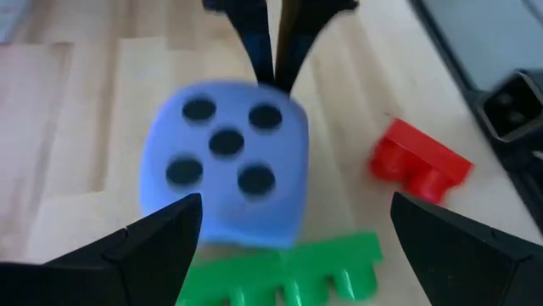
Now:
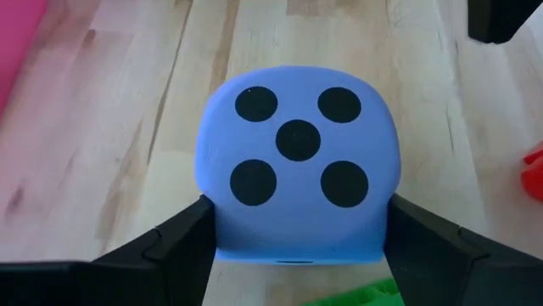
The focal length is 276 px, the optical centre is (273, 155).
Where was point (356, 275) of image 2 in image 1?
hidden
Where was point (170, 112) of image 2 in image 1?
[56, 158]
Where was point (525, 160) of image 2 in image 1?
[373, 150]
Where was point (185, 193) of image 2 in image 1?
[78, 234]
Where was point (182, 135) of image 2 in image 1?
[71, 179]
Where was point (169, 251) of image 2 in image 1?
on the gripper
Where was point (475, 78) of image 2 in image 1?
[332, 87]
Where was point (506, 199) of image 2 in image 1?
[362, 183]
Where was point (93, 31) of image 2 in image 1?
out of view
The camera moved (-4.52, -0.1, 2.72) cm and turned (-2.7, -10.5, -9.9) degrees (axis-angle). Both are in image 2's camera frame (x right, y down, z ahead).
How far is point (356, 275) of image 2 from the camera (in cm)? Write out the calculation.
In image 1: hidden, so can't triangulate
Depth ≈ 15.9 cm
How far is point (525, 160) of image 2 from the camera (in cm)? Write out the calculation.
In image 1: (373, 150)
Lens distortion: small
With the camera's turn undone = (373, 150) rotated by (2.7, 10.5, 9.9) degrees = (435, 159)
Disparity in x = 435 − 525 = -90 px
Pixels from centre = 435 − 273 = 162 px
Depth = (focal length × move right − pixels from centre × move ahead) ÷ disparity = (276 × (-4.52) − 162 × 2.72) ÷ (-90) = (-1247.52 − 440.64) ÷ (-90) = -1688.16 ÷ (-90) = 18.8 cm
